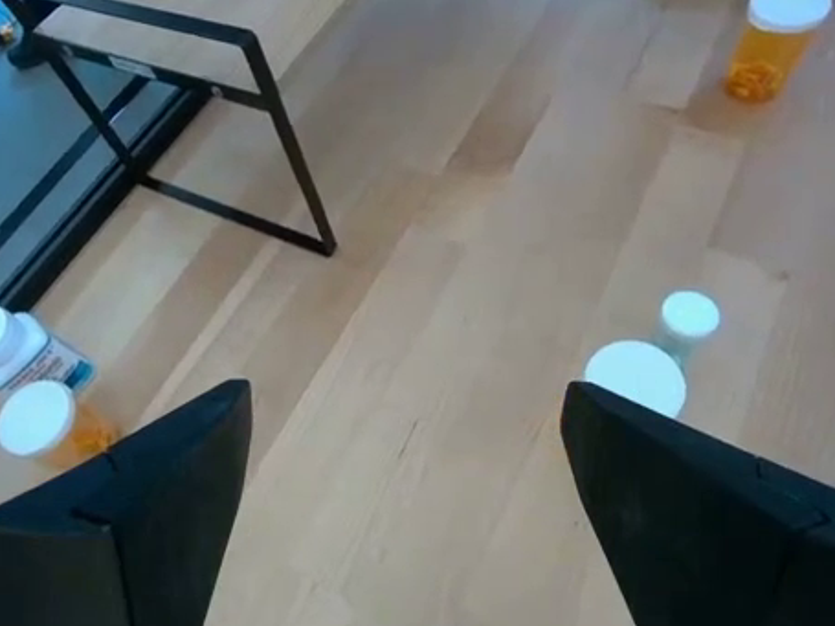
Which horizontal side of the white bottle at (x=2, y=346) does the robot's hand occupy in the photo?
right

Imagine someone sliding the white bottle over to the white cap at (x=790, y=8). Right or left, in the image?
right

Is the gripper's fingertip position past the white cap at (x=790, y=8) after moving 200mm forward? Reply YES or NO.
NO

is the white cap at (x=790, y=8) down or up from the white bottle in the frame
up

